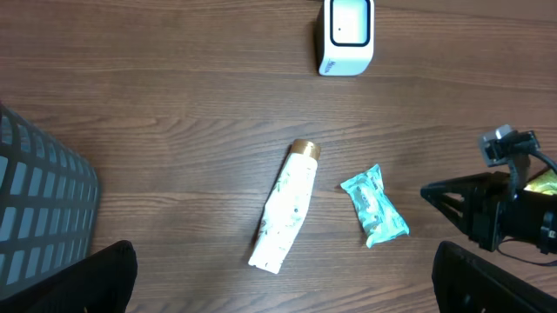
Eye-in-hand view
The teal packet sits 419 mm from the gripper's fingertips.
